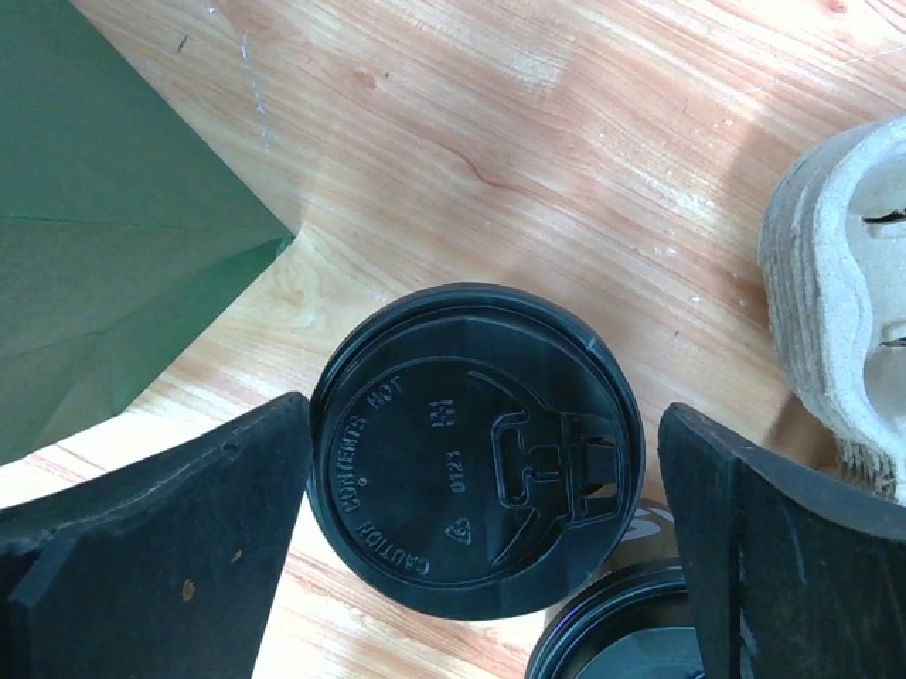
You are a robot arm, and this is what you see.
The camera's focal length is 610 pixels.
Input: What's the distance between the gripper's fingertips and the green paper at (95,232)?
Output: approx 9.2 cm
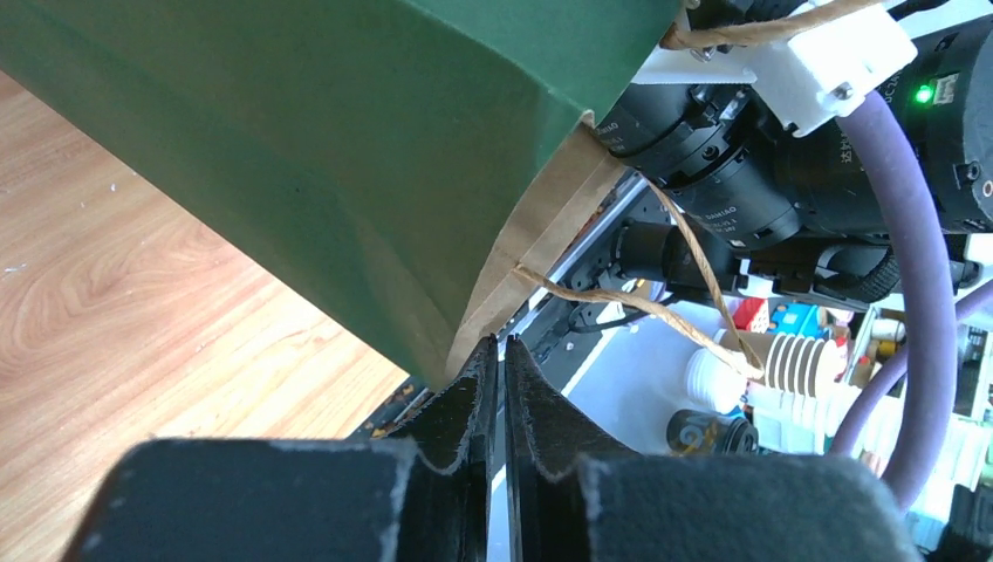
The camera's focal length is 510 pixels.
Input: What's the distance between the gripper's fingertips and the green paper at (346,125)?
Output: approx 7.4 cm
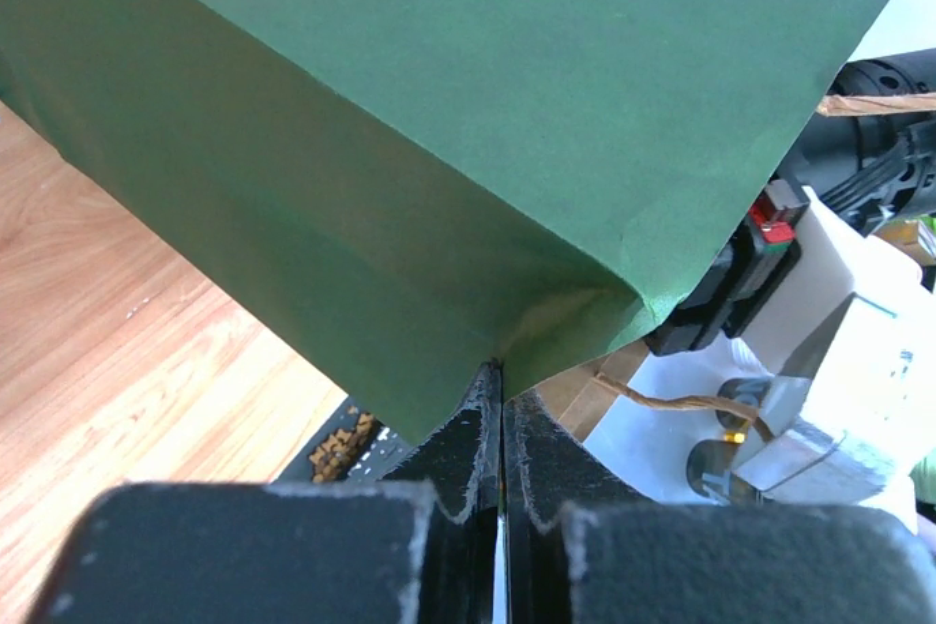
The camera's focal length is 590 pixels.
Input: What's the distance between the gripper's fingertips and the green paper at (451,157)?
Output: approx 6.1 cm
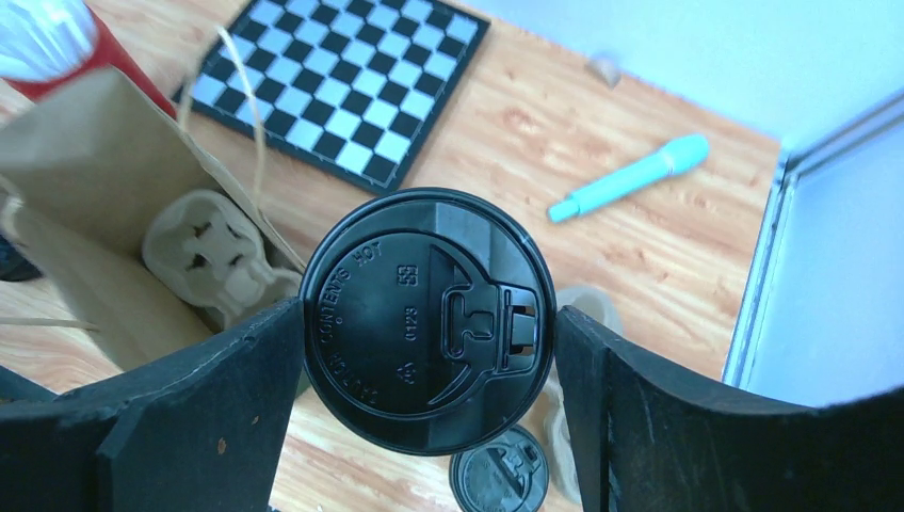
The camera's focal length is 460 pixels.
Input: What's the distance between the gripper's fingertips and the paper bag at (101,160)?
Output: approx 33.0 cm
